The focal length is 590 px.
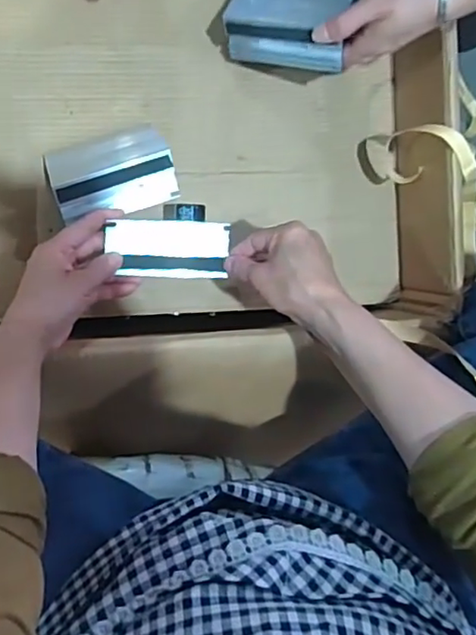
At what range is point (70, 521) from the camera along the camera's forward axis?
436 millimetres

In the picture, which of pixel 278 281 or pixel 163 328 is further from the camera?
pixel 163 328

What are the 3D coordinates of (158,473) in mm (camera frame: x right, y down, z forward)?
(-77, 145, 574)

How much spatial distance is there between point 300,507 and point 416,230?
0.32m

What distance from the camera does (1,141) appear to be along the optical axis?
548mm

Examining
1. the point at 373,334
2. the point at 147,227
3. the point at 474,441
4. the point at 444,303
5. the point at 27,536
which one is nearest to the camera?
the point at 27,536

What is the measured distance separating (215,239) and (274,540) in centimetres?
27.1

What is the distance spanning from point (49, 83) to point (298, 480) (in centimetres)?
43.6

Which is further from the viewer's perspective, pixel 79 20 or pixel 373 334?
pixel 79 20

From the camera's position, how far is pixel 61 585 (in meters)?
0.40

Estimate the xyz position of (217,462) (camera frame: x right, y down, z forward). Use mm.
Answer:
(-23, 141, 609)

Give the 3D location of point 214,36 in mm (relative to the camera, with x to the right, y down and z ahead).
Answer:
(-24, -292, 589)

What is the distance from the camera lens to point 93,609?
0.37 metres

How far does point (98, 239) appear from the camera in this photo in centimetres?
52.8

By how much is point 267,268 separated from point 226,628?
0.26 m

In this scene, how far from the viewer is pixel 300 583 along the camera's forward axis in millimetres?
367

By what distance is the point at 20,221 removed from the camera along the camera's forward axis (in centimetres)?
56.7

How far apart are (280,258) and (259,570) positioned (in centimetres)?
22.7

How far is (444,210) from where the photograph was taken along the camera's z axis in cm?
57.5

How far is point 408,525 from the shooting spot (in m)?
0.47

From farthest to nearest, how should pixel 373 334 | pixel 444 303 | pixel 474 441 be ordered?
pixel 444 303 > pixel 373 334 > pixel 474 441

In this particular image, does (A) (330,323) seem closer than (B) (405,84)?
Yes

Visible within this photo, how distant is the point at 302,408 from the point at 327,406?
0.089 ft
